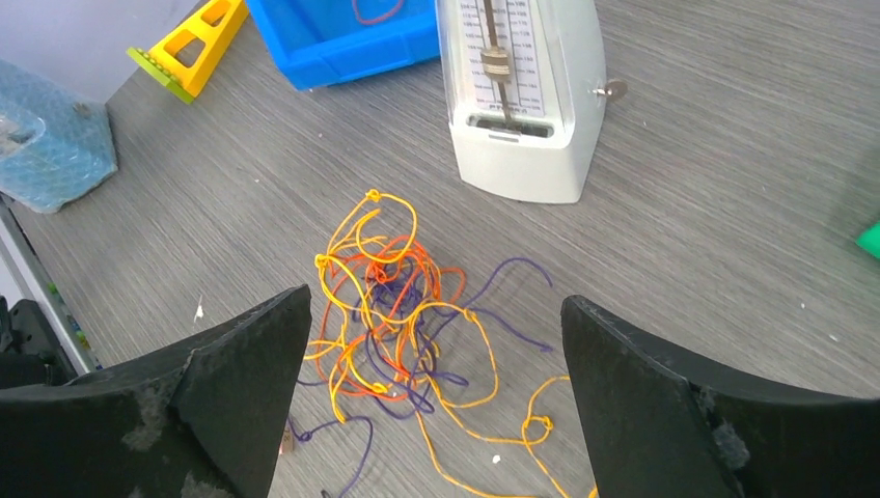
sideways move needed to align with the white metronome (centimeters)?
Answer: right by 5.1
How far must the jaws travel forward to reach the level of the white metronome (centimeters)? Number only.
Answer: 14.7
